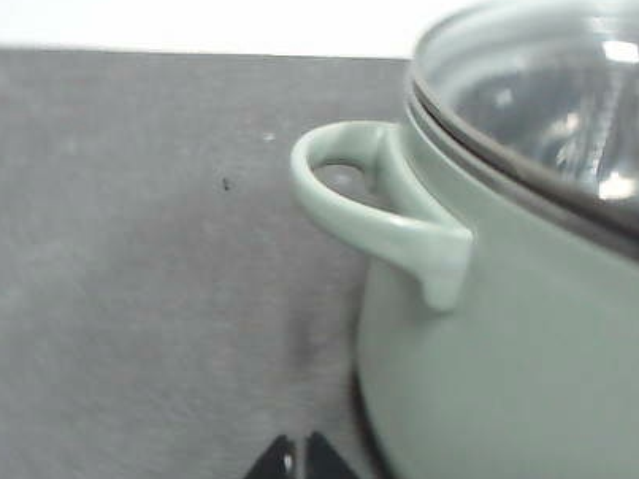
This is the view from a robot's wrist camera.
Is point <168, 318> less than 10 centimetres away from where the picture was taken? No.
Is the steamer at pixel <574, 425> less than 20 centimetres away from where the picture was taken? Yes.
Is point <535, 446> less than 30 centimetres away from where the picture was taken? Yes.
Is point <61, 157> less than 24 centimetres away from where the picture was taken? No.
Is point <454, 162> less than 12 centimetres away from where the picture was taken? No.
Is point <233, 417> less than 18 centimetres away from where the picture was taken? No.
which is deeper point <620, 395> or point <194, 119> Point <194, 119>.
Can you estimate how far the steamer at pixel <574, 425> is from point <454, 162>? 7.1 centimetres.
